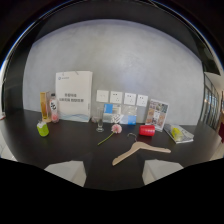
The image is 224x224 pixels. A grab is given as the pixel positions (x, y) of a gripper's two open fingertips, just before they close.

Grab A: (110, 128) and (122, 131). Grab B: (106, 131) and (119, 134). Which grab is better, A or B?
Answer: A

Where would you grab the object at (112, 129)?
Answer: [[111, 127], [122, 132]]

